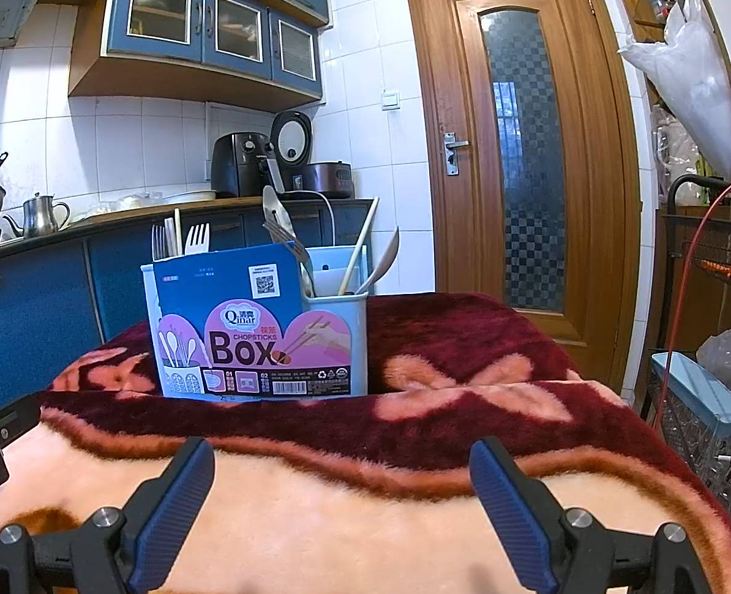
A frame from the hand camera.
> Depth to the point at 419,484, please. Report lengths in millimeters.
177 mm.
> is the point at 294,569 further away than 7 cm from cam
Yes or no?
Yes.
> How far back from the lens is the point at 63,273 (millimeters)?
561 mm.
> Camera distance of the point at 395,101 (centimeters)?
150 cm.
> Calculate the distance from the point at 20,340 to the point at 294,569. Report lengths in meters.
0.71 m.
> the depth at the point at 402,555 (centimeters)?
13 cm.
